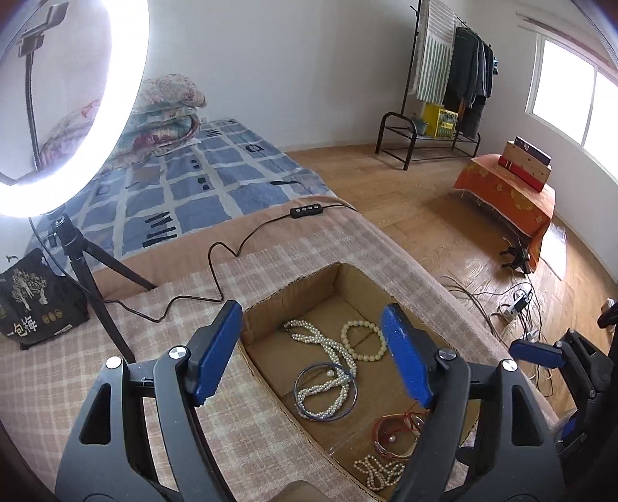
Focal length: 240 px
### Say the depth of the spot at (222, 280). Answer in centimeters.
34.6

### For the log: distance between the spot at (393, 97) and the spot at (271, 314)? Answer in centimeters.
220.2

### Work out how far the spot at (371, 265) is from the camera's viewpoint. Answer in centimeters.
39.1

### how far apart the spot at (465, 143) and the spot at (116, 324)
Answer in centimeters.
340.1

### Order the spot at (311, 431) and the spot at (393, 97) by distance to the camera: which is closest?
spot at (311, 431)

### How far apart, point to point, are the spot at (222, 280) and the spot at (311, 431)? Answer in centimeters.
24.8

